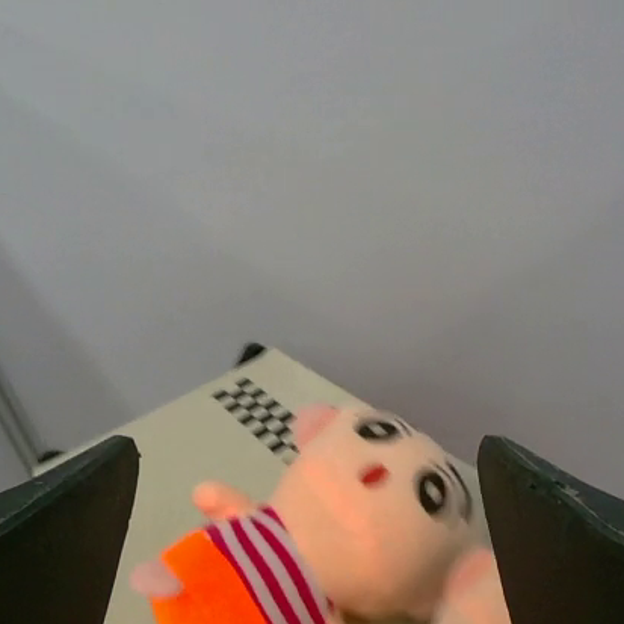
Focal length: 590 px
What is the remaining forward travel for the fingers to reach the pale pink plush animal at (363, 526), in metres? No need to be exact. 0.04m.
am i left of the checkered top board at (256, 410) No.
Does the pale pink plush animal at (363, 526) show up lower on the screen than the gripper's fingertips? Yes.
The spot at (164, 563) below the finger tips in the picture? Yes.
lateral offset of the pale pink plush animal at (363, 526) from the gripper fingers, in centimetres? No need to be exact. Right 2cm.
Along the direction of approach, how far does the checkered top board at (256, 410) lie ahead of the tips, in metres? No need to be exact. 0.22m.
